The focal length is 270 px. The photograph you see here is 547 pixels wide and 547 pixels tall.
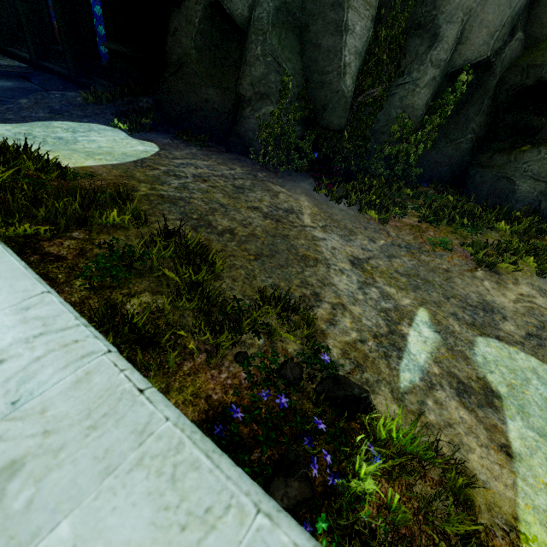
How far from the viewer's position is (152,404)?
0.39 m

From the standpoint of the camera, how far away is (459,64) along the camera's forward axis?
7293mm

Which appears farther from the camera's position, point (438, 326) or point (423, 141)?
point (423, 141)

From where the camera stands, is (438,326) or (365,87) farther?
(365,87)

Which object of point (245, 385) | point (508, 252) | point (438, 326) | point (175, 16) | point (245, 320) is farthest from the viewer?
point (175, 16)

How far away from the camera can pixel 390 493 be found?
1.99m

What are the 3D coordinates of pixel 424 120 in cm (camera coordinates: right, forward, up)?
(436, 790, 443)

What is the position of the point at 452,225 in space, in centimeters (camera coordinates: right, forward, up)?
(467, 713, 126)

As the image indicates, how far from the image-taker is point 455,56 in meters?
7.22

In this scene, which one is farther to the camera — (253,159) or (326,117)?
(253,159)

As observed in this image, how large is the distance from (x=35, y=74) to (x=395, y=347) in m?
18.9

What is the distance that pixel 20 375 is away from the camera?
381 mm

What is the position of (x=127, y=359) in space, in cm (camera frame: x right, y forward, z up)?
(-120, 226, -71)

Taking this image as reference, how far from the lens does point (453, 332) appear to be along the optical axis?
13.6 feet

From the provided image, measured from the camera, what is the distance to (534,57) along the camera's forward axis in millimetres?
6812

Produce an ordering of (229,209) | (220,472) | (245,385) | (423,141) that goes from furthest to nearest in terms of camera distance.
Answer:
(423,141) → (229,209) → (245,385) → (220,472)

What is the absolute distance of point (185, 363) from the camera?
2477 millimetres

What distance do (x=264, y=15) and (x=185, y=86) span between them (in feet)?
8.94

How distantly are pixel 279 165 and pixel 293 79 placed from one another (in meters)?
2.14

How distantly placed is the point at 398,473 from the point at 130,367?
8.44 feet

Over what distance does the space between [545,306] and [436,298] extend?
220 cm

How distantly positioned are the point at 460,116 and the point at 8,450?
10.8 m

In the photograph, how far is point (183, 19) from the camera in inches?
278
